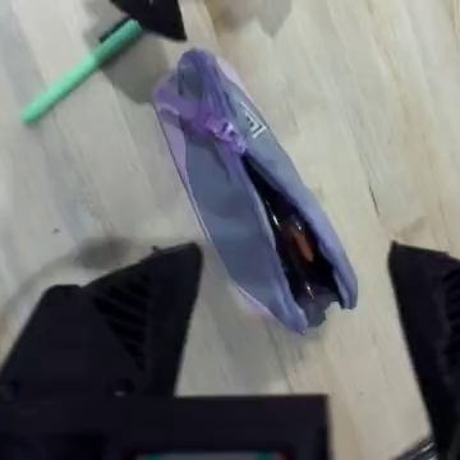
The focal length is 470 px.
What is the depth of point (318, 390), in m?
0.418
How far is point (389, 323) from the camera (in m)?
0.438
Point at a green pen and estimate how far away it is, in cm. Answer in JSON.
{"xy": [83, 74], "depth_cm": 35.4}
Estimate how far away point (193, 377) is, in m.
0.387
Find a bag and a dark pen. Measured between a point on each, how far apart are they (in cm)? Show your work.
Bag: at (249, 206), depth ≈ 30.4 cm
Dark pen: at (293, 243), depth ≈ 37.3 cm
Gap across the image ≈ 3.9 cm
Depth gap = 37.3 − 30.4 = 6.9 cm
Distance = √(gap across the image² + depth gap²) = √(3.9² + 6.9²) = 7.9 cm
